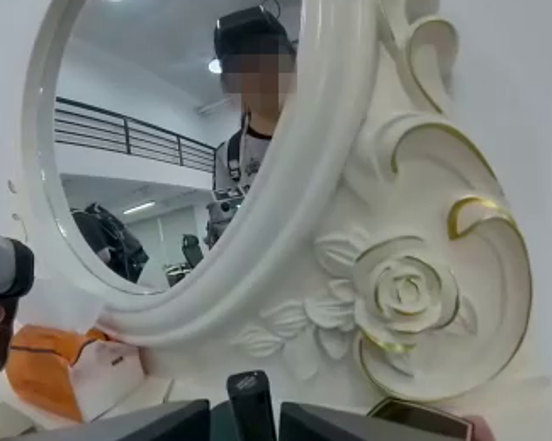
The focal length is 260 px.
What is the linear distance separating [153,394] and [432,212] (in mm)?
272

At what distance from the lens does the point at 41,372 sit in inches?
5.96

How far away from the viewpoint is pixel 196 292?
7.16 inches

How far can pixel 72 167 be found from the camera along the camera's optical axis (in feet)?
10.494

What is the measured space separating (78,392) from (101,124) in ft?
15.236

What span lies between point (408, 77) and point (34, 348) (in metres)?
0.365

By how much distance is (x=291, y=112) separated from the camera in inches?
6.16

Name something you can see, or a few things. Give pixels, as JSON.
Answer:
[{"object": "black lipstick", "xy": [252, 433]}]

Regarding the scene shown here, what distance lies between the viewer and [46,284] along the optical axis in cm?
20.9

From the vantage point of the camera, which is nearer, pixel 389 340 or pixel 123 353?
pixel 389 340

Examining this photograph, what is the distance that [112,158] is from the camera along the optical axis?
3.733m

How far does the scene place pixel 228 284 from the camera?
173 millimetres

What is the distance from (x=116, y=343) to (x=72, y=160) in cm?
428.5

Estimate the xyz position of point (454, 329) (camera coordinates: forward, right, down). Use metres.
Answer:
(0.128, 0.107, 0.060)

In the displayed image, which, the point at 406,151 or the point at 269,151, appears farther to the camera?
the point at 269,151

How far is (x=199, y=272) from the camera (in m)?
0.183

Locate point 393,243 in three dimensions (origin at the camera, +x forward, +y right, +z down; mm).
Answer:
(139, 66, 11)
